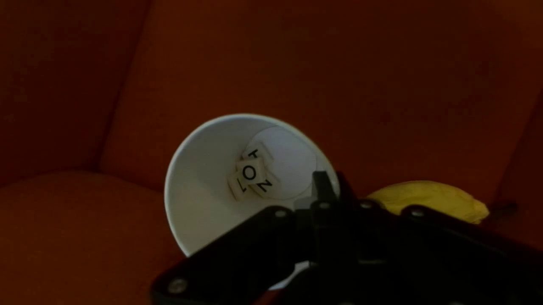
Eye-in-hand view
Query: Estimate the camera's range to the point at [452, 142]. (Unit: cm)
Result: 41.0cm
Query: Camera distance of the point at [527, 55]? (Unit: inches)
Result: 16.0in
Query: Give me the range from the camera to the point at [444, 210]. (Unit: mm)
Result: 376mm
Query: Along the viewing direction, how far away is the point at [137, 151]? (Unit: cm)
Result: 43.8cm
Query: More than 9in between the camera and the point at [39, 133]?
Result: yep
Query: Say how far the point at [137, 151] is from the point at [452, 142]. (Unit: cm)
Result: 42.8cm
